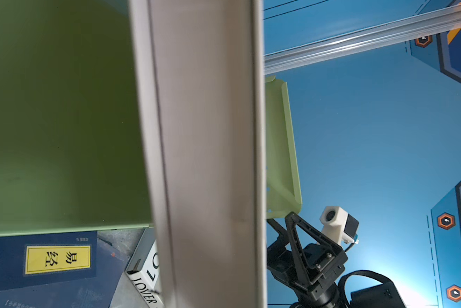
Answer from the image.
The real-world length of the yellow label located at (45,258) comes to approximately 85 mm.
